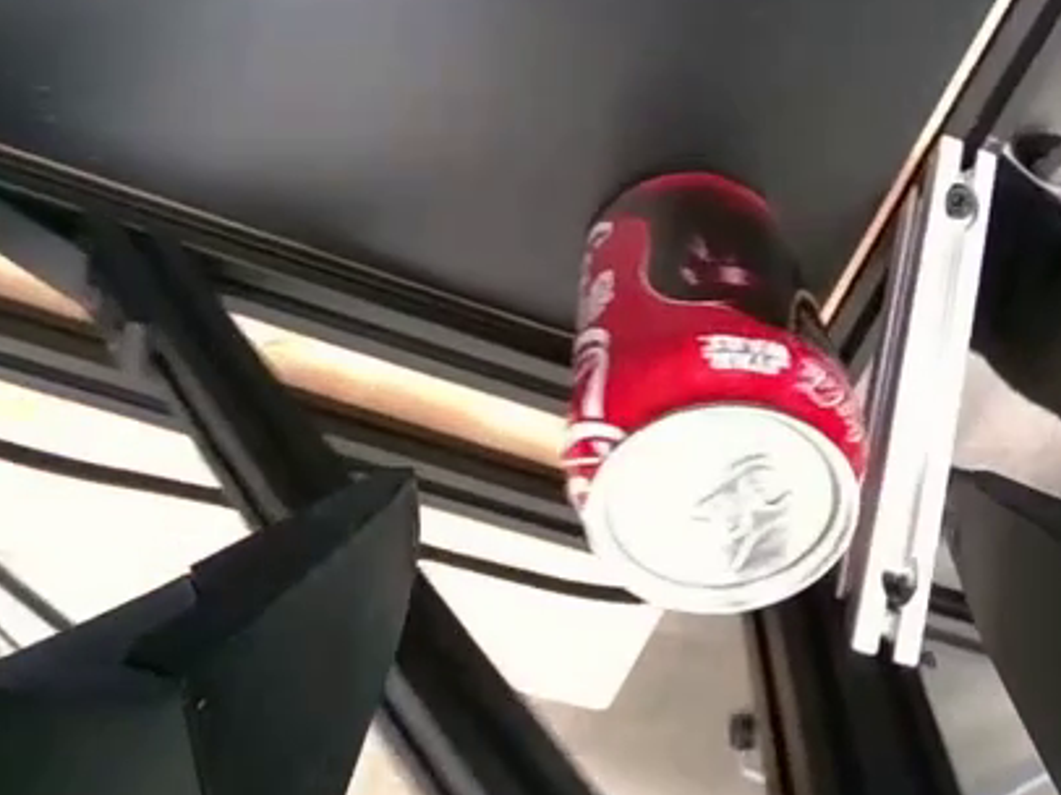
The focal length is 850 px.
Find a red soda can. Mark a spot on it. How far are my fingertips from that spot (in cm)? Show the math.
Where the fingertips would meet: at (685, 504), depth ≈ 11.0 cm
Red soda can: at (717, 422), depth ≈ 16.9 cm
Forward = object depth − fingertip depth = 16.9 − 11.0 = 5.9 cm
Right of the fingertips ≈ 1.2 cm
Down from the fingertips ≈ -0.6 cm
Distance = √(forward² + right² + down²) = √(5.9² + 1.2² + (-0.6)²) = 6.1 cm
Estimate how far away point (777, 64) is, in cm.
25.4
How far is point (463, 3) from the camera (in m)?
0.24
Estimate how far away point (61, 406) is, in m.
0.30
